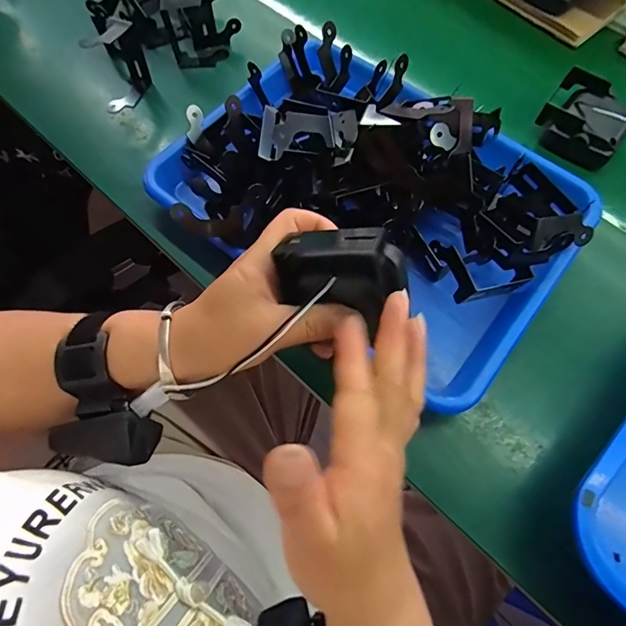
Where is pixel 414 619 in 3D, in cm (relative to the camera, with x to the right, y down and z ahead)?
(5.0, 14.9, 20.8)

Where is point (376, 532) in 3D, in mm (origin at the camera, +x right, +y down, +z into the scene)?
(29, 99, 192)

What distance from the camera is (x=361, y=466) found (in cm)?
19.3

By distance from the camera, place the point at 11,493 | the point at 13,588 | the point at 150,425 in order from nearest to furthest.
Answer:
the point at 13,588, the point at 11,493, the point at 150,425

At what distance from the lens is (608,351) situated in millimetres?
359

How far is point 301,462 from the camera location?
16.3 centimetres

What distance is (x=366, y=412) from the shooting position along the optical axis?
0.664 ft

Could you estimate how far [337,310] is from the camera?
0.801 ft

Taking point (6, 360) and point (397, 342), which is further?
point (6, 360)

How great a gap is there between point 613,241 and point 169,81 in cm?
47.3

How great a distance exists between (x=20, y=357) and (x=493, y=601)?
542 mm

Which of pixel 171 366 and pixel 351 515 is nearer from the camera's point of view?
pixel 351 515

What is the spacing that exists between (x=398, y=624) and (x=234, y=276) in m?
0.19

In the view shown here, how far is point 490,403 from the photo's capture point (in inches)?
12.74

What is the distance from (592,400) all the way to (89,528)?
35.5 cm

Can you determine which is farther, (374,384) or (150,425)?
(150,425)

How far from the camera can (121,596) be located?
208mm

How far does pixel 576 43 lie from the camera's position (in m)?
0.48

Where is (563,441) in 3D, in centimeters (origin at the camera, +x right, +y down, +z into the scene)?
(18.3, 9.4, 31.3)

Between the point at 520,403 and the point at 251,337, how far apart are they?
0.22m

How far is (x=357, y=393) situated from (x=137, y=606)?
0.493ft

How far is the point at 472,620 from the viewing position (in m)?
0.47

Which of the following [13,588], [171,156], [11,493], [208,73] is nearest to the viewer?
[13,588]
